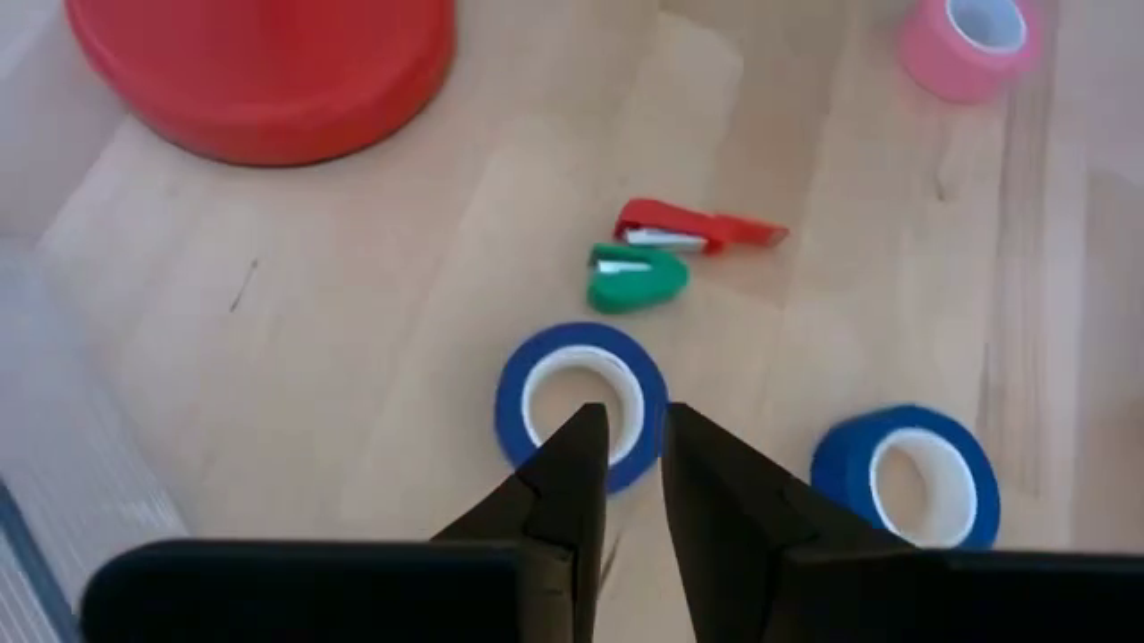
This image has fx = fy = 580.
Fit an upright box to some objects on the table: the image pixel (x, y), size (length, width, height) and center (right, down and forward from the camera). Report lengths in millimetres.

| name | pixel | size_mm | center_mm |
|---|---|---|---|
| green plastic clip | [624, 279] | [38, 24, 16] | [26, -16, 239] |
| red plastic clip | [644, 222] | [73, 18, 17] | [55, -36, 249] |

